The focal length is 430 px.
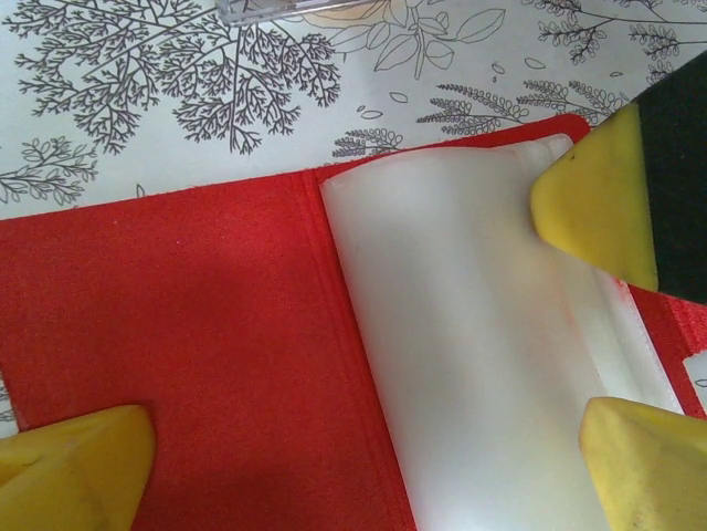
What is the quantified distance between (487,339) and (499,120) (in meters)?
0.068

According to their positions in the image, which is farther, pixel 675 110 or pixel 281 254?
pixel 281 254

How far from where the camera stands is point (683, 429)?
0.073 meters

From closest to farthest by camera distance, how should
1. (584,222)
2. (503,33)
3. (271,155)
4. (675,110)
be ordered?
1. (675,110)
2. (584,222)
3. (271,155)
4. (503,33)

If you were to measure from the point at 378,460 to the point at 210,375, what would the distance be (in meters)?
0.045

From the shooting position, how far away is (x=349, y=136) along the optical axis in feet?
0.394

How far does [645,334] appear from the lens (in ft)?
0.392

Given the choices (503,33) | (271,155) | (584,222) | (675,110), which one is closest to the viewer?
(675,110)

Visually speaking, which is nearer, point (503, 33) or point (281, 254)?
point (281, 254)

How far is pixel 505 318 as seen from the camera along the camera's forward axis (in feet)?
0.348

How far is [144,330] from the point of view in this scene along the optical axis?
0.325ft

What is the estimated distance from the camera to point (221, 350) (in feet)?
0.333

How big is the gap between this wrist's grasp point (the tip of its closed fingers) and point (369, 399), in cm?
1.2

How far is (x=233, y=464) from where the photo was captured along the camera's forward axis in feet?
0.322

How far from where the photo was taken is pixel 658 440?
0.231 ft

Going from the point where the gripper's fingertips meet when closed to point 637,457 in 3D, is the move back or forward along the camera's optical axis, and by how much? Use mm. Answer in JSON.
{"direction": "back", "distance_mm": 19}

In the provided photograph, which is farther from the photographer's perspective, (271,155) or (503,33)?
(503,33)

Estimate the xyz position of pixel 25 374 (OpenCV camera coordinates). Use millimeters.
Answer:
(-73, 24, 94)

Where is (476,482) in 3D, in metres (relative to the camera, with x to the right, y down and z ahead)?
(0.028, 0.051, 0.100)

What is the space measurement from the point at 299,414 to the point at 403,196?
2.32 inches

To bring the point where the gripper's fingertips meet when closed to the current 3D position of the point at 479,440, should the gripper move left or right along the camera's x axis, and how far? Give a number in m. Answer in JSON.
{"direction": "right", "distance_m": 0.027}

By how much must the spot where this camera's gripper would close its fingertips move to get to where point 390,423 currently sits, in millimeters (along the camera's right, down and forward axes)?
(6, 4, 12)

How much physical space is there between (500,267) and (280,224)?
57mm

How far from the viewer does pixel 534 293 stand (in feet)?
0.360

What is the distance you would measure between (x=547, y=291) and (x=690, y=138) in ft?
0.162

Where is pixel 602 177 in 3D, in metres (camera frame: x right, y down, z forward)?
(0.048, -0.018, 0.084)

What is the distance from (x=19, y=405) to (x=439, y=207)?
10.6 centimetres
